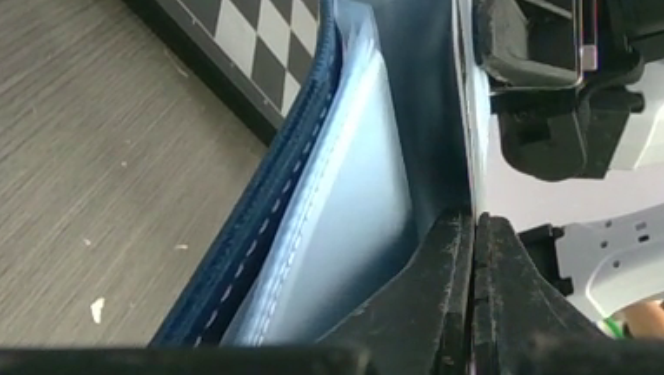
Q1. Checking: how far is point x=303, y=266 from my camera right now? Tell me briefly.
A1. About 3.8 in.

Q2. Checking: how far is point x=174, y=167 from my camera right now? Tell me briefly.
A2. About 15.5 in.

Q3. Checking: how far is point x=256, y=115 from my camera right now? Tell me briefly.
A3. About 17.7 in.

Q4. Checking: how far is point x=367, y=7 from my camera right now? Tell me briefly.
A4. About 4.6 in.

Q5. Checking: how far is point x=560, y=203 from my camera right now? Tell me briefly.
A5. About 34.5 in.

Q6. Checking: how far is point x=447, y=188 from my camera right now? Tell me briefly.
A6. About 5.3 in.

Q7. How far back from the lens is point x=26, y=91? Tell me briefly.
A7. Looks like 12.5 in.

